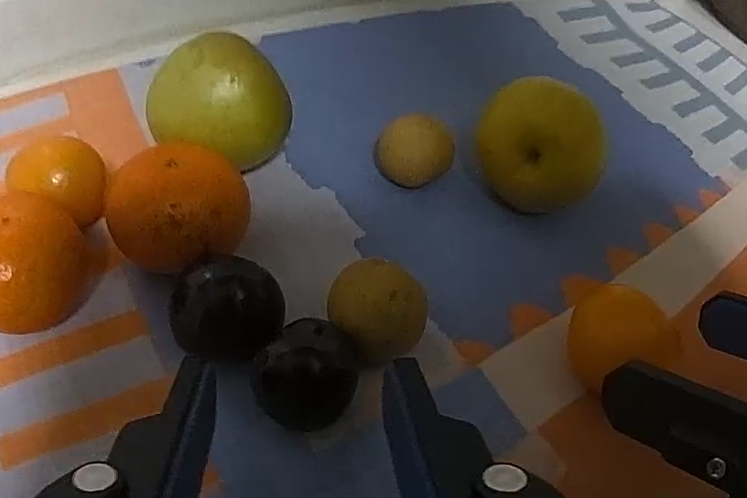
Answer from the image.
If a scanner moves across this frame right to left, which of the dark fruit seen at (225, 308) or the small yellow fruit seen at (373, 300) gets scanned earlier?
the small yellow fruit

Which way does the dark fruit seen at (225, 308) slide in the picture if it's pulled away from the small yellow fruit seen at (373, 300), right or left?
left

